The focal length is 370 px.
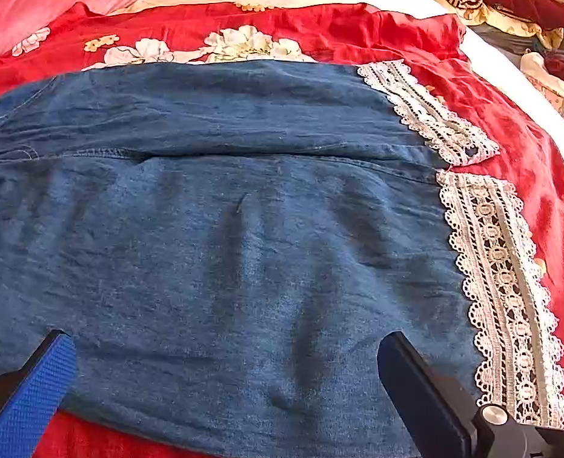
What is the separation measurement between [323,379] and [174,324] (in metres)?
0.081

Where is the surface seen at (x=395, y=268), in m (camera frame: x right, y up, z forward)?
(0.069, -0.023, 0.218)

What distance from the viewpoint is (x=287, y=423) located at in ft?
0.511

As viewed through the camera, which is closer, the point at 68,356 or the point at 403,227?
the point at 68,356

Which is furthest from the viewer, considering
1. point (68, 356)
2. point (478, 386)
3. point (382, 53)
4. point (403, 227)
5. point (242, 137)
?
point (382, 53)

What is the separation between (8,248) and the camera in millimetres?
200

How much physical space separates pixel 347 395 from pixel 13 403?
0.144 m

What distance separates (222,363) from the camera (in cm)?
17.0

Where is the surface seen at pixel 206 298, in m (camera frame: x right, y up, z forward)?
(-0.040, -0.037, 0.194)

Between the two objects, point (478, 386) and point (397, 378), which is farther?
point (478, 386)

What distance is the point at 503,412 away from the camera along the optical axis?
0.068 metres

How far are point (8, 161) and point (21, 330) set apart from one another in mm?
165

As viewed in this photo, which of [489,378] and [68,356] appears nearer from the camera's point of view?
[68,356]

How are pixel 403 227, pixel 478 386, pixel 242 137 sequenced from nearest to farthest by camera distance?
pixel 478 386
pixel 403 227
pixel 242 137

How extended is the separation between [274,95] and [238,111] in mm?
45

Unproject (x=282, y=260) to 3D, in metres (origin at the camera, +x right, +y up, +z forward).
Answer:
(0.000, -0.018, 0.215)

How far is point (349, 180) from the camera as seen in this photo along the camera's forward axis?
0.846 ft

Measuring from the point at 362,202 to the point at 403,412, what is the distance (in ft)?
0.563

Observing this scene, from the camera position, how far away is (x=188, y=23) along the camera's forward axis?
46.6 centimetres

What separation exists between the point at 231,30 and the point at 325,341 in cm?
44.8

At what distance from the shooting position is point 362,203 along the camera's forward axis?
0.248 metres

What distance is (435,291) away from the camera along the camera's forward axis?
208 millimetres

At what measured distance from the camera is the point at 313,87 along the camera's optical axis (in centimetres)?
34.6
